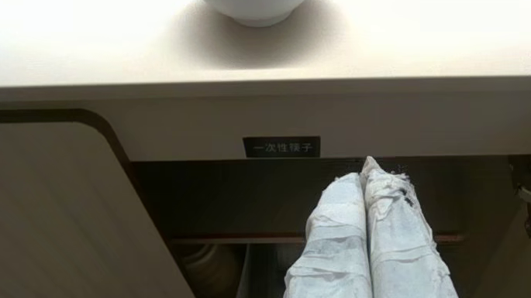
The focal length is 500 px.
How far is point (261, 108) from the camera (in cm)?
37.0
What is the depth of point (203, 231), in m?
0.803
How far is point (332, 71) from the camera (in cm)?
34.5
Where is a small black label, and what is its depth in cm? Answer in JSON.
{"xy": [282, 146], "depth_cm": 41.7}
